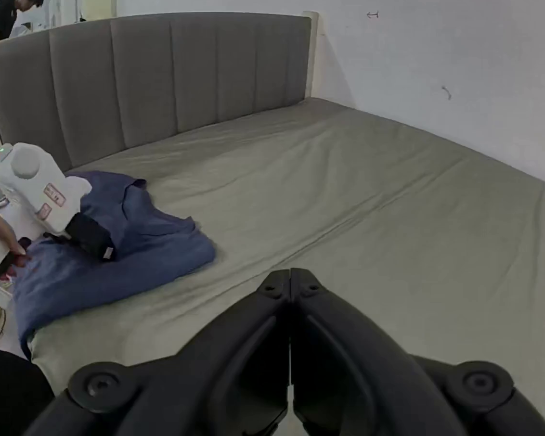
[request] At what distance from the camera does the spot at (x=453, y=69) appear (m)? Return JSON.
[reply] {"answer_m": 0.682}
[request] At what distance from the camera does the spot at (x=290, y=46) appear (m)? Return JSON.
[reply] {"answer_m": 0.904}
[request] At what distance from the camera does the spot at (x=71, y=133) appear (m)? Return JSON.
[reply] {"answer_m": 0.545}
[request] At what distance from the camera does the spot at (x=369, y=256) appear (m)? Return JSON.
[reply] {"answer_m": 0.417}
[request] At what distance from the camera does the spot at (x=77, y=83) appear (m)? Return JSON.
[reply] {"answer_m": 0.494}
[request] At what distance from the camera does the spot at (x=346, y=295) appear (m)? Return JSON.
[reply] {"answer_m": 0.363}
